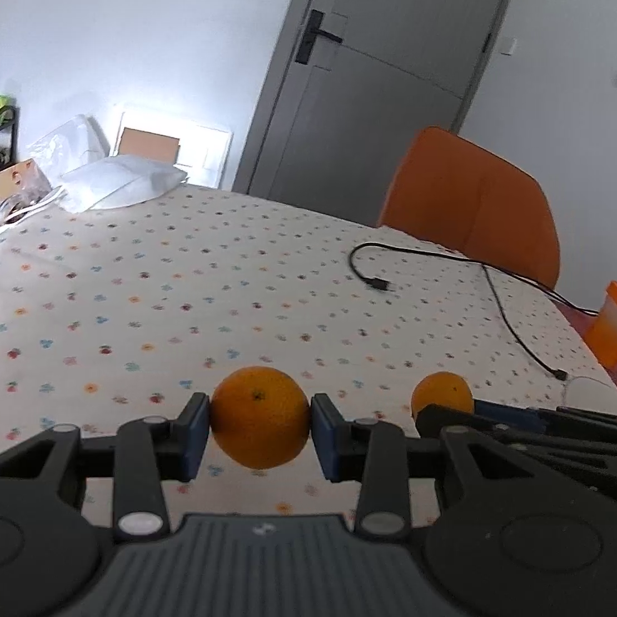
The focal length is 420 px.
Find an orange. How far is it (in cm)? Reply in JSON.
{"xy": [259, 411], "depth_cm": 13.5}
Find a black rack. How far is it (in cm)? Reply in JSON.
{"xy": [6, 120], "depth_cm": 132.9}
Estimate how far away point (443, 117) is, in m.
1.572
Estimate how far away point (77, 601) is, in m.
0.040
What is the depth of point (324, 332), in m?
0.316
